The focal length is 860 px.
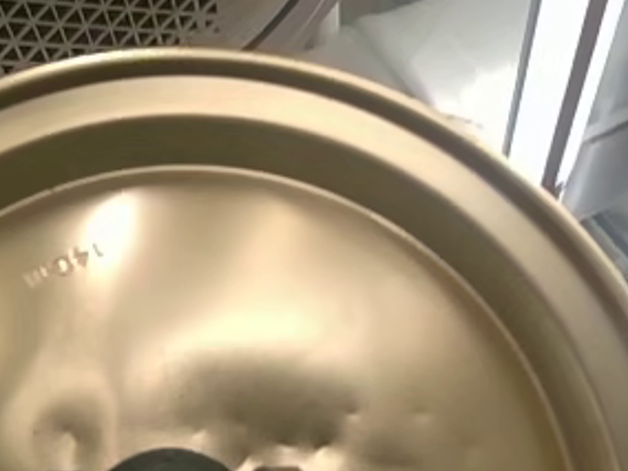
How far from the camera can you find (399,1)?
232.1 cm

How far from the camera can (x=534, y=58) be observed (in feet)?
6.049

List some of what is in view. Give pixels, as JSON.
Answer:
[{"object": "golden lid", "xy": [155, 377]}]

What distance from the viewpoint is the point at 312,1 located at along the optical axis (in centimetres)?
144.0

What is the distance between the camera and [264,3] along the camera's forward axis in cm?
138.1

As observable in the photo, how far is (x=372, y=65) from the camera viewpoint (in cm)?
223.7

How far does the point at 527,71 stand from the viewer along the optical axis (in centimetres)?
187.7
